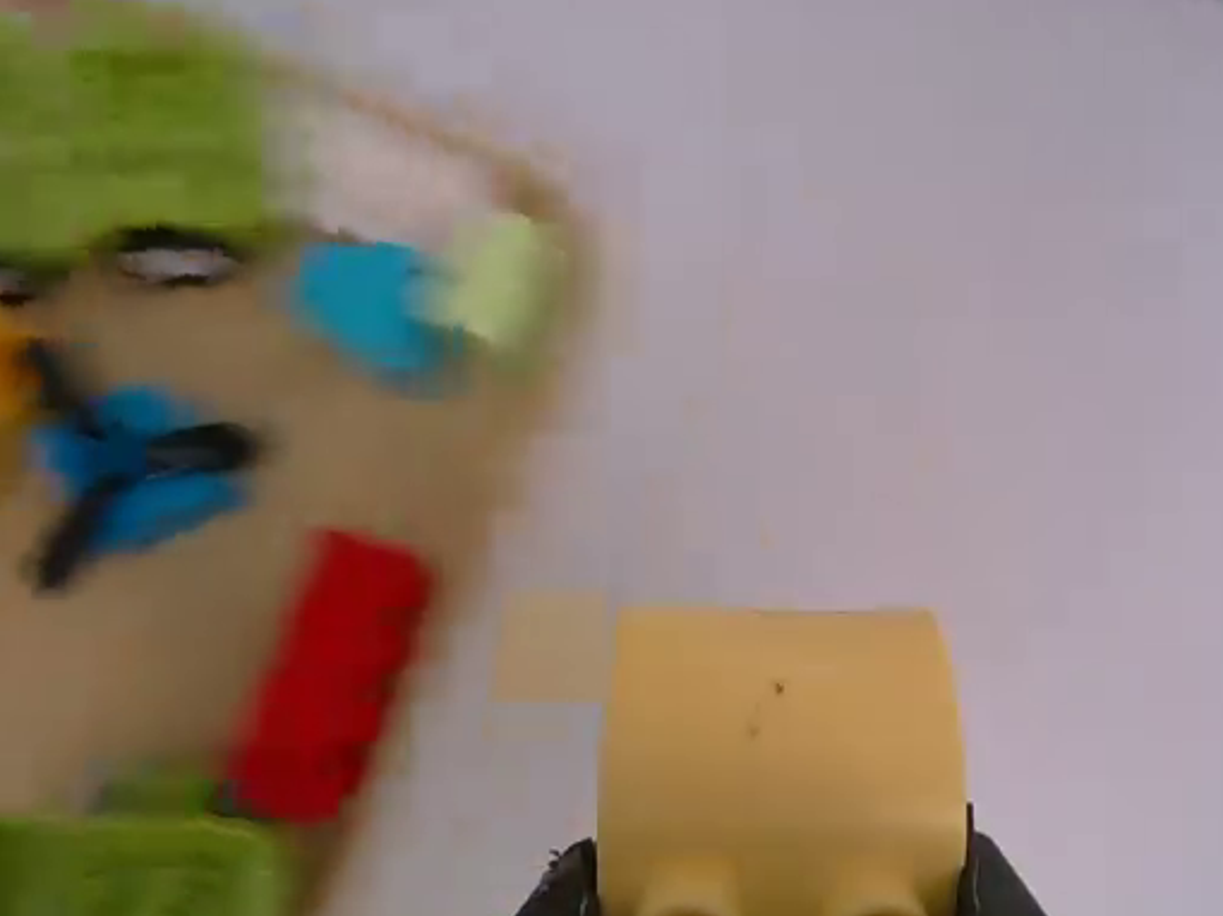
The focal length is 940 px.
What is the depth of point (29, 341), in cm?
23.5
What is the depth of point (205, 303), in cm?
24.7
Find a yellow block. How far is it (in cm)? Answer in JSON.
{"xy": [785, 742], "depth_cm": 8.1}
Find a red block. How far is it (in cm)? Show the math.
Pixel: (332, 667)
Endpoints: (277, 818), (384, 543)
Apparent size = √((384 - 277)² + (818 - 543)²) = 295 px
True size ≈ 6.8 cm
Distance = focal length · true size / apparent size = 940 · 6.8 / 295 = 21.7 cm
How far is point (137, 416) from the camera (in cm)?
23.8
